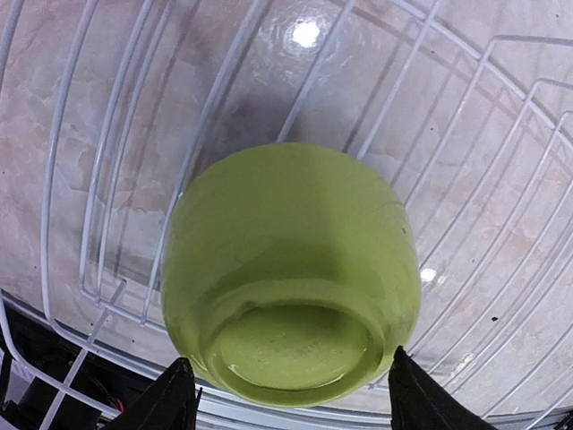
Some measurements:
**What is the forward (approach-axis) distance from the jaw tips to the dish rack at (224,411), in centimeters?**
About 7.0 centimeters

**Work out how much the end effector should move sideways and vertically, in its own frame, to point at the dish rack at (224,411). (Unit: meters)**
Left 0.054 meters, down 0.161 meters

